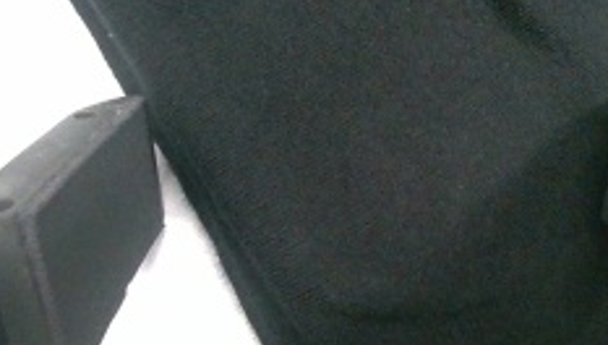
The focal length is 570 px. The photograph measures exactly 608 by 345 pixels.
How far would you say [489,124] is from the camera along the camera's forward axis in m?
0.094

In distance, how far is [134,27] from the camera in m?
0.099

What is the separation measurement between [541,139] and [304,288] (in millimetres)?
48

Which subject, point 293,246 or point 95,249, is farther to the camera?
point 293,246

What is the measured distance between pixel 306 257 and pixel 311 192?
11 mm

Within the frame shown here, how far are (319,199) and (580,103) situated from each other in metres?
0.048

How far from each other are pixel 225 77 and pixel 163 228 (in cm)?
2.7

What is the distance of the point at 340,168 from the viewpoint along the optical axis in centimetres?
9.6

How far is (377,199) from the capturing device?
0.094 m

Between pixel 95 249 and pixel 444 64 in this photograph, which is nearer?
pixel 95 249

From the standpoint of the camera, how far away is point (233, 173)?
0.320 ft

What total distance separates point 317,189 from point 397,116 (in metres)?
0.018

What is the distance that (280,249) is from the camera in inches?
3.76

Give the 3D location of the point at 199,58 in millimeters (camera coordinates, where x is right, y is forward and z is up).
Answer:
(-18, 99, 20)

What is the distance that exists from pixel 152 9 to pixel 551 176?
0.075 meters

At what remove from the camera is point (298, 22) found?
0.318 feet

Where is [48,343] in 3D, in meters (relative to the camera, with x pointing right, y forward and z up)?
(-0.028, 0.065, -0.019)

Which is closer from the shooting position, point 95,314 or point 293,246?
point 95,314

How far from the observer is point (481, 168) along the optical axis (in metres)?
0.094

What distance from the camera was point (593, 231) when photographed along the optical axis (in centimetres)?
9.4

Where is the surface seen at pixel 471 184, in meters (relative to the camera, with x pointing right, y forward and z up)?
(0.028, 0.094, -0.002)
